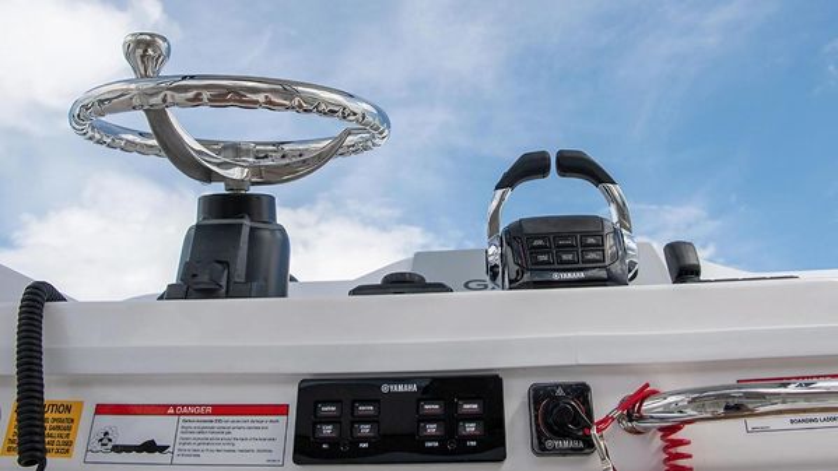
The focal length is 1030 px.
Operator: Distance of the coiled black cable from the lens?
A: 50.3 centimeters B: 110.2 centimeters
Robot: B
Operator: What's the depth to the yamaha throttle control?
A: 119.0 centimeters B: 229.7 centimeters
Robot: A
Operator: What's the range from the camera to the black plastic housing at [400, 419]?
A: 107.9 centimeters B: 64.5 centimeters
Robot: A
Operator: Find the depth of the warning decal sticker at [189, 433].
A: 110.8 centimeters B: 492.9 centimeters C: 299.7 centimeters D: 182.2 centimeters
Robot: A
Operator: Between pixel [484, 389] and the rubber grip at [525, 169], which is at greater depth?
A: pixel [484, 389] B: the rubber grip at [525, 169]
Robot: B
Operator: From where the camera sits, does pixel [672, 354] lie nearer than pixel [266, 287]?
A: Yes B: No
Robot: A
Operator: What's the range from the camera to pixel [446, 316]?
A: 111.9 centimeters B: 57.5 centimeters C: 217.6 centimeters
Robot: A
